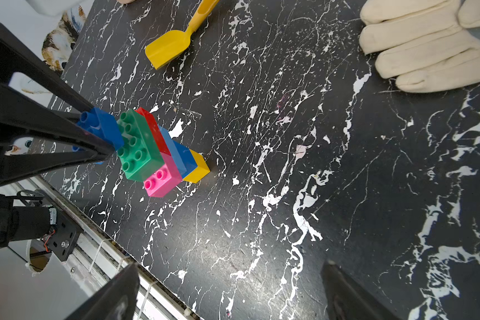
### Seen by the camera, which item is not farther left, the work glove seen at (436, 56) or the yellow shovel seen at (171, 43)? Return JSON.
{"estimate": "the work glove"}

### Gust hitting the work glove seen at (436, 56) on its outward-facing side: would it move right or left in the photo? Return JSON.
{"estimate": "left"}

